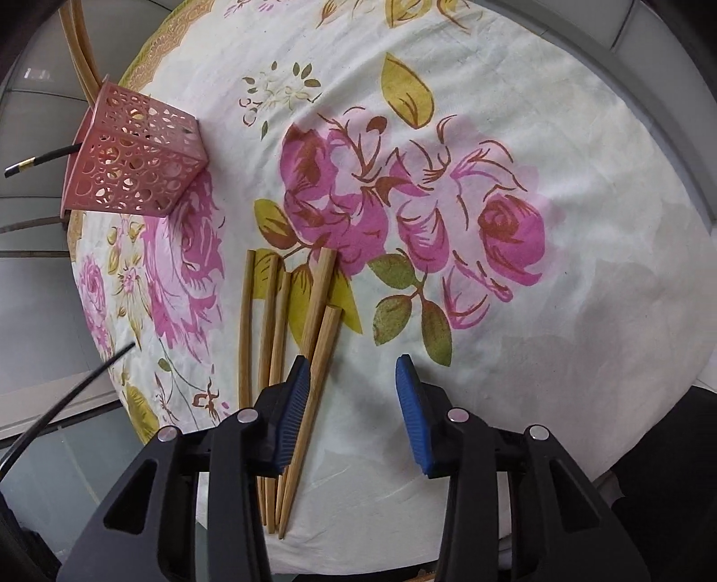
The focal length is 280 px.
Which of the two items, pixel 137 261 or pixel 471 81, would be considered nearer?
pixel 471 81

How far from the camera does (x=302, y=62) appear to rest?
0.129 meters

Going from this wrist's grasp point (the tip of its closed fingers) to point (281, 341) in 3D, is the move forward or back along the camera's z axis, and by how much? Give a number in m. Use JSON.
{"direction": "forward", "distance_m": 0.020}

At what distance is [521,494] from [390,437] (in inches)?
3.63

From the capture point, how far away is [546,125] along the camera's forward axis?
0.087 metres

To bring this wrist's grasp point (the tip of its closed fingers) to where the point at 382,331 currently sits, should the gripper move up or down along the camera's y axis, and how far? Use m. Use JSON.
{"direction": "up", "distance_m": 0.020}

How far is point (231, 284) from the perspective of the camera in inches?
6.42

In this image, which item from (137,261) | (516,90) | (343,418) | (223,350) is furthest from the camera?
(137,261)

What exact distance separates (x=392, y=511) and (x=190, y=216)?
25.0 centimetres

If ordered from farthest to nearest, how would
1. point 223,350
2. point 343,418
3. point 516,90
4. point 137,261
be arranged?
point 137,261 > point 223,350 > point 343,418 > point 516,90

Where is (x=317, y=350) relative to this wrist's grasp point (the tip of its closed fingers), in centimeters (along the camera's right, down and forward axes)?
(-2.0, -0.9, 1.1)

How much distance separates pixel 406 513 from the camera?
0.133 meters

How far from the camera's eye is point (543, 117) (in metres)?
0.086

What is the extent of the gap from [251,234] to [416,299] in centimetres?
10.2

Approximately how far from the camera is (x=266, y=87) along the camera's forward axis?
14.1cm

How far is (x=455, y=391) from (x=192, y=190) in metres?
0.219

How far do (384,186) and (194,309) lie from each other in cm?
15.7

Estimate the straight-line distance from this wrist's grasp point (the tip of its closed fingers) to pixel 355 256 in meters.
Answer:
0.055

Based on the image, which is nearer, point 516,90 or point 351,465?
point 516,90

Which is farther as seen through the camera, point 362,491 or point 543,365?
point 362,491

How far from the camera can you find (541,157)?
0.299 ft

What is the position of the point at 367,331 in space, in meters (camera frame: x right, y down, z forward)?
(0.007, 0.017, 0.132)

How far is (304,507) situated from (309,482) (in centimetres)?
3.5

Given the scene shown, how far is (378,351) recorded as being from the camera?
0.429 ft

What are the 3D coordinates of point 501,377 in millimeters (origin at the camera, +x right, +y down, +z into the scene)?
(67, 37, 109)

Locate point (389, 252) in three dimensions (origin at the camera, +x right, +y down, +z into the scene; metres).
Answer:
(0.016, -0.020, 0.124)

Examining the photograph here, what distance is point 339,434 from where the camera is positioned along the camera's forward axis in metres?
0.144
